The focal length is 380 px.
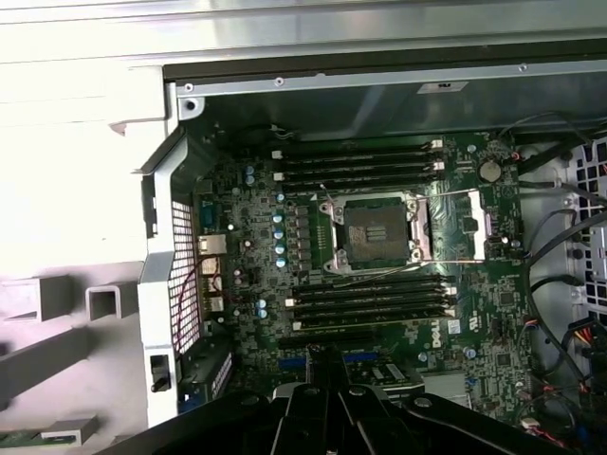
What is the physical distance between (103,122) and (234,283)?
20.9 cm

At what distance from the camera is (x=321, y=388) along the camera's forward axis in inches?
4.37

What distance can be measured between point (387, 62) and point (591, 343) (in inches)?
11.97

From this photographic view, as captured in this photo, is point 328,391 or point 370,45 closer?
point 328,391

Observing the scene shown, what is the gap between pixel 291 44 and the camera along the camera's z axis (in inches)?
14.77

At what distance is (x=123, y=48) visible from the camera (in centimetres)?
37.3

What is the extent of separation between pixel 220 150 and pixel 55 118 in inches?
6.95

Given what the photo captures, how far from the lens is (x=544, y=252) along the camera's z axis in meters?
0.324

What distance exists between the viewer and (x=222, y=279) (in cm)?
34.9

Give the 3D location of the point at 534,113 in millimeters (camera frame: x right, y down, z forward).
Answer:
(197, -103, 315)

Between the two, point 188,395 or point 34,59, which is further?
point 34,59

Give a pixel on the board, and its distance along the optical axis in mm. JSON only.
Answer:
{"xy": [493, 314], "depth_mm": 359}

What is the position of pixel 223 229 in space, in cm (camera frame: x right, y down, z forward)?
(-7.3, -0.4, 35.2)

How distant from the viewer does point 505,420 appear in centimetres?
35.7

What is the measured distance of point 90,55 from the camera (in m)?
0.373

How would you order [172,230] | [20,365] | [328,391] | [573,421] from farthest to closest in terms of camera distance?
1. [573,421]
2. [20,365]
3. [172,230]
4. [328,391]

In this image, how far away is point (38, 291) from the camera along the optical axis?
12.91 inches

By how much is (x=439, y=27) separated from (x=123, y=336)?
442 millimetres
